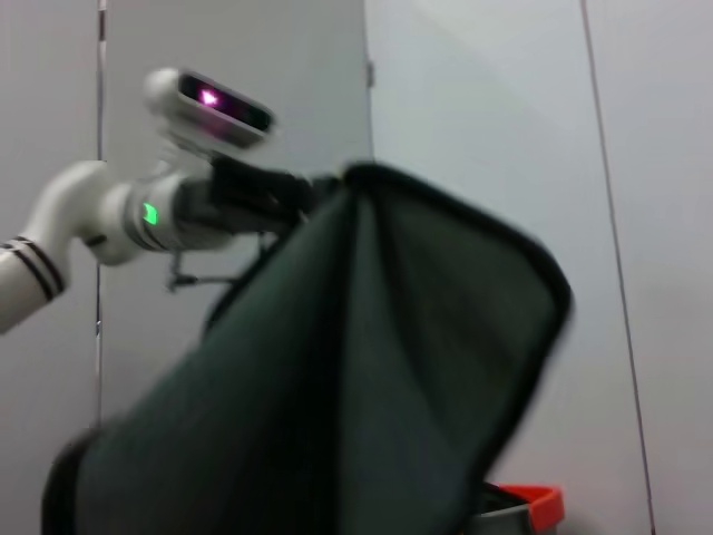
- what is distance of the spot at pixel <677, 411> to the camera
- about 25.5 inches
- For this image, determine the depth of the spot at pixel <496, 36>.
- about 33.9 inches
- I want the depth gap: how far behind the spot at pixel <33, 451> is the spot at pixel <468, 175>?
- about 4.8 inches
